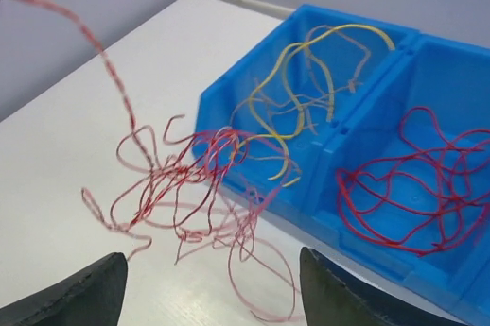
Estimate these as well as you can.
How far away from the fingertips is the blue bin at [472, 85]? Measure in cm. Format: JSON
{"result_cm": 39.5}
